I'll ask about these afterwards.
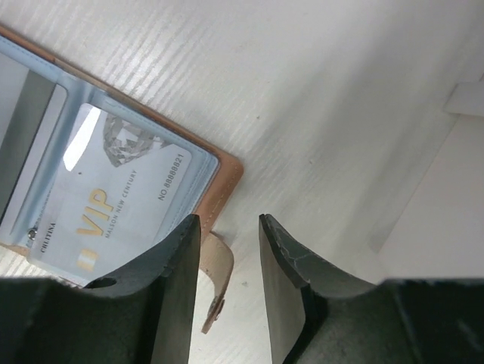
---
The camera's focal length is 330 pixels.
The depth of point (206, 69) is 15.1 cm.
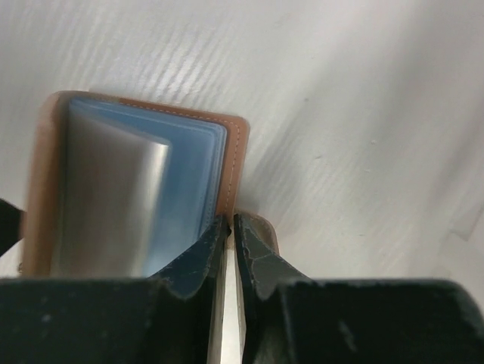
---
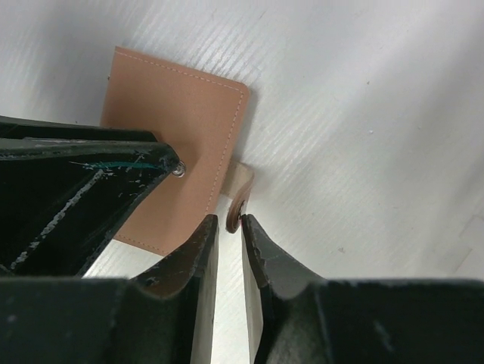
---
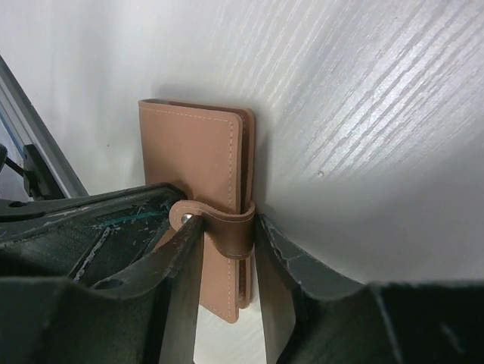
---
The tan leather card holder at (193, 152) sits 15.1 cm from the camera.
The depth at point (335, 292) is 6.9 cm.
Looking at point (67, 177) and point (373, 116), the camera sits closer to point (373, 116).
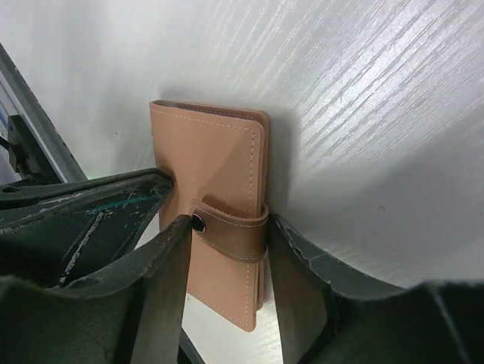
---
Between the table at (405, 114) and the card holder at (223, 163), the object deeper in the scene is the card holder.
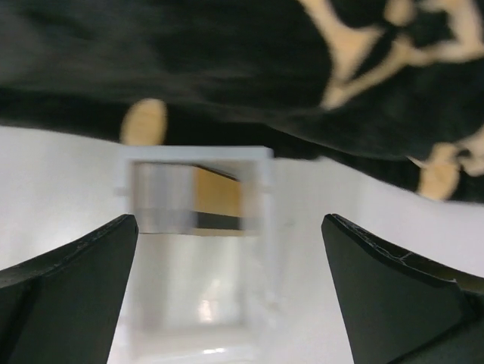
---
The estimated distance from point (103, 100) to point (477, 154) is 35.4 cm.
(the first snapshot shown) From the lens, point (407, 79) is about 15.4 cm away.
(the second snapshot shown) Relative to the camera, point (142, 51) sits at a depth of 13.7 cm.
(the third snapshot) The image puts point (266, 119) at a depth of 17.6 cm.
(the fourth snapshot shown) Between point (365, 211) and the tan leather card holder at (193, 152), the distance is 7.8 cm.
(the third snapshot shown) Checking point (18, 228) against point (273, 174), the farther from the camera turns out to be point (273, 174).
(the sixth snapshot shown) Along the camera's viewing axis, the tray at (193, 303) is 30.4 cm out.
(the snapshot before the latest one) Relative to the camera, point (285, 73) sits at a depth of 12.6 cm.
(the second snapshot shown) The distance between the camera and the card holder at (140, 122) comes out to 13.6 cm.
